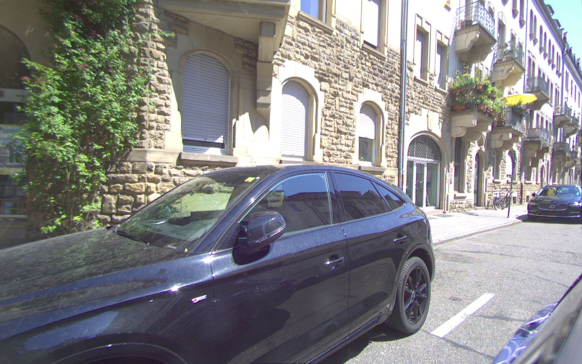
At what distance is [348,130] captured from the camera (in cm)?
894

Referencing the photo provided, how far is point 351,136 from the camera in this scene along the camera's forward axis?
910 cm

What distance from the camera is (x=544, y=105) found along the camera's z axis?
77.6ft

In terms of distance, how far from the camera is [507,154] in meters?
19.2

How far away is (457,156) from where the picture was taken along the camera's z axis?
15100mm

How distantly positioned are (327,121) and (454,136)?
8668mm

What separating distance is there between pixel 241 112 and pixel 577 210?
1410 cm

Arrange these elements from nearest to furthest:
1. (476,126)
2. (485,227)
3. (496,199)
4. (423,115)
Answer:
(485,227)
(423,115)
(476,126)
(496,199)

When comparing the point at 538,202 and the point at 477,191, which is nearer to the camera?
the point at 538,202

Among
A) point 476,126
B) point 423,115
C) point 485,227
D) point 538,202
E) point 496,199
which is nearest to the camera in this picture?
point 485,227

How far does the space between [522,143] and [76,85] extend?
85.4 ft

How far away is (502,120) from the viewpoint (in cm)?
1712

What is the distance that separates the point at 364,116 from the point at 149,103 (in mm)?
6774

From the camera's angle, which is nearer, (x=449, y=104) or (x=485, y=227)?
(x=485, y=227)

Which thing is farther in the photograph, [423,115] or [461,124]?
[461,124]

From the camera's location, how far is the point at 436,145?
44.5 feet

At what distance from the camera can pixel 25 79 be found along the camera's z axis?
13.8ft

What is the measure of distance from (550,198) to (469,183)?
321 centimetres

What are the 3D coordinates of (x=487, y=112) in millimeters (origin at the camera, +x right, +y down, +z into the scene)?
(9204, -2893, 13791)

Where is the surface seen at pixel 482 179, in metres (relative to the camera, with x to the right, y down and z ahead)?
(11.05, 0.05, 17.02)

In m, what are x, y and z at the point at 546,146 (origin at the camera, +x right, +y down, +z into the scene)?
(20.26, -2.41, 23.45)

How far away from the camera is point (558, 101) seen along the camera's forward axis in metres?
29.9

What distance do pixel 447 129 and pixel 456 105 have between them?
1.17 meters
